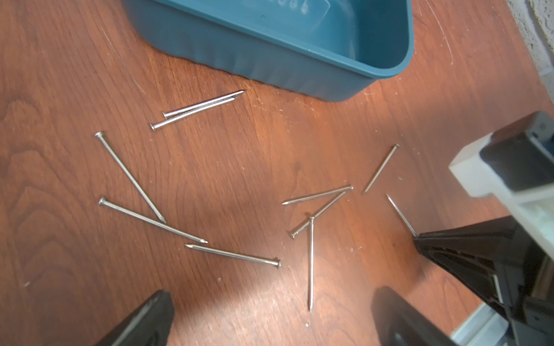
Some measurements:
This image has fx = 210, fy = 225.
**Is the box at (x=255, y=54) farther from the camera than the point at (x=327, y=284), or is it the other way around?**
the point at (x=327, y=284)

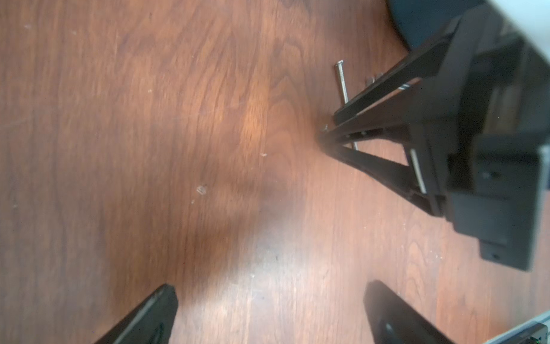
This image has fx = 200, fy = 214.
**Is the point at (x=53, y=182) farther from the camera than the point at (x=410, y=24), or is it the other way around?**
the point at (x=410, y=24)

